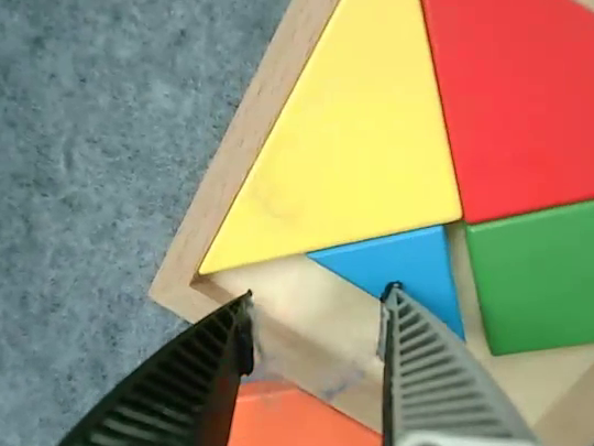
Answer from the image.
Of point column 295, row 434 and point column 376, row 188, which is a longer way from the camera? Answer: Point column 295, row 434 is deeper.
Of point column 211, row 370 and point column 77, row 334, which is a longer way from the camera? Answer: Point column 77, row 334 is deeper.
Of point column 22, row 372 and point column 543, row 166, which is a longer way from the camera? Answer: Point column 22, row 372 is deeper.
Where along the depth axis is point column 455, row 43, counting from the camera? Answer in metres. Answer: I'd estimate 0.109 metres.
